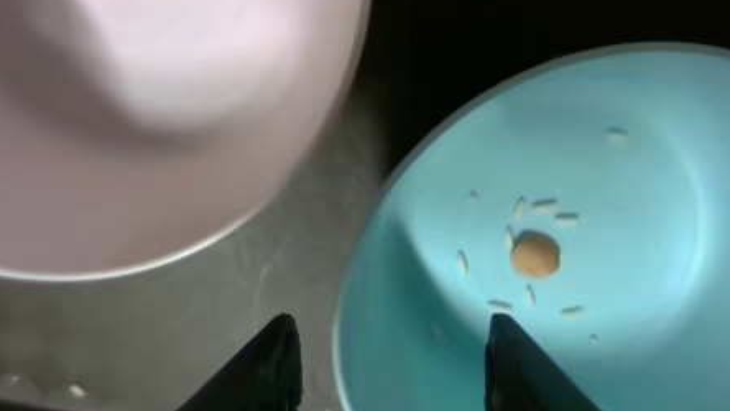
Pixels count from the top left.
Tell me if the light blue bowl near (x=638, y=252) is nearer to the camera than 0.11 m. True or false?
false
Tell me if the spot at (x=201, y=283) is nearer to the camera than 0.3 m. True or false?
true
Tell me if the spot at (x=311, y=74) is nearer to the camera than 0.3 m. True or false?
true
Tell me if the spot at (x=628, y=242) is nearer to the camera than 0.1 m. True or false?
false
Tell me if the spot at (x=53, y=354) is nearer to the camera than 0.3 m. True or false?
true
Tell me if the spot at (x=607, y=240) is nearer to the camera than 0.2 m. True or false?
true
